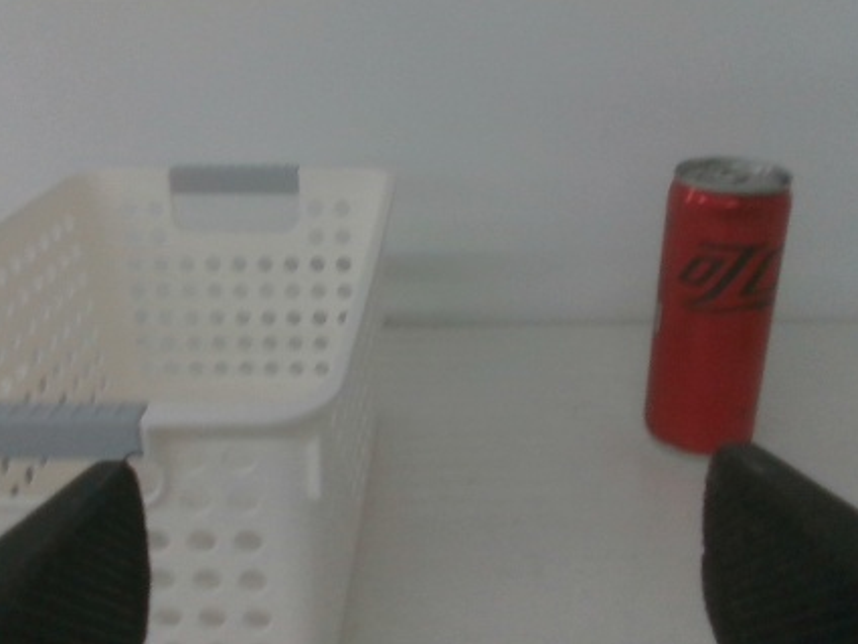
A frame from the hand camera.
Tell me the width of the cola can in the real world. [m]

0.053

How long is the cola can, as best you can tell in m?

0.153

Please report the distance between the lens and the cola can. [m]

0.441

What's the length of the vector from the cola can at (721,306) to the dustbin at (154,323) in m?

0.320

